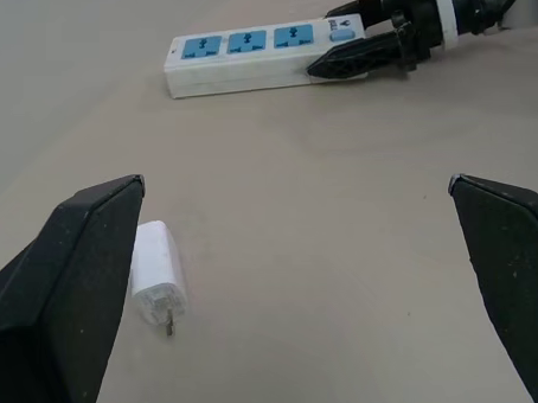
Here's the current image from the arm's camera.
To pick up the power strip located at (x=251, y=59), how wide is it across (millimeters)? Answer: approximately 56 millimeters
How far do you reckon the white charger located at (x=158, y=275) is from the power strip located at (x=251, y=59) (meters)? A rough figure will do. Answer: approximately 0.21 meters
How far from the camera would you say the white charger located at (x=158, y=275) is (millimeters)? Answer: approximately 243 millimeters
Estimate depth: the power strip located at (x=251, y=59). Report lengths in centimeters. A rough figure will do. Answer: approximately 38 centimeters
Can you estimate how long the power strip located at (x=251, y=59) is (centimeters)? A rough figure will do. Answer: approximately 14 centimeters
